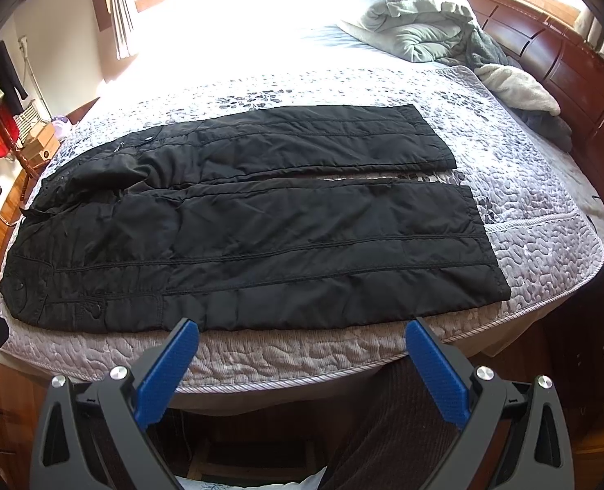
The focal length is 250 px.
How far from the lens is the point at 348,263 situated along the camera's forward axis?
0.860 ft

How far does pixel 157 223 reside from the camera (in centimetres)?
28.0

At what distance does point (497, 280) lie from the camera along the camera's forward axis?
0.826 ft

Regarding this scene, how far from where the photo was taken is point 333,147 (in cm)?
35.9

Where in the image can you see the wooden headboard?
[567, 64]

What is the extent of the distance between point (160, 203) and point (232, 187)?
0.344ft

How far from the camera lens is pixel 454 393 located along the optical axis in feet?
0.213

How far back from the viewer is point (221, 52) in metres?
0.766

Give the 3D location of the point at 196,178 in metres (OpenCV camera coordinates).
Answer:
(-0.150, -0.096, 0.327)

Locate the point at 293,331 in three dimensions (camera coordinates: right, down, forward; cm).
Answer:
(-0.9, 8.4, 23.3)

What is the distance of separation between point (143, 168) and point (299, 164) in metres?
0.249

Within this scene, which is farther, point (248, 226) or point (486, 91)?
point (486, 91)

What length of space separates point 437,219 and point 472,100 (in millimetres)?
557

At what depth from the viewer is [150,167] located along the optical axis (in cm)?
33.3

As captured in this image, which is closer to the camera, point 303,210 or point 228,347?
point 228,347

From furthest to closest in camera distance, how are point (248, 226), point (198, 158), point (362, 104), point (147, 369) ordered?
1. point (362, 104)
2. point (198, 158)
3. point (248, 226)
4. point (147, 369)

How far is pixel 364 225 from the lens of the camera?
286 mm

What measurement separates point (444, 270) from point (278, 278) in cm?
19.0
